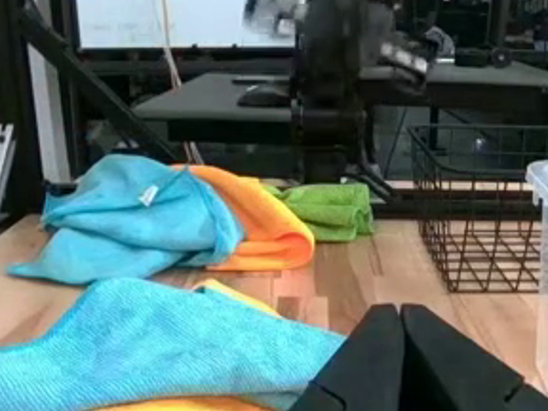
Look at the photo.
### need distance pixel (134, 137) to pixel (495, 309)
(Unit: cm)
48.6 cm

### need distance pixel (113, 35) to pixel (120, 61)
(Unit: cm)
13.0 cm

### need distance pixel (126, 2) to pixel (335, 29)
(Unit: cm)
282.4 cm

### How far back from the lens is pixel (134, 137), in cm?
79.4 cm

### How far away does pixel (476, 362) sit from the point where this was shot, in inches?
3.1 in

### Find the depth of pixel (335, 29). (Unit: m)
0.552 m

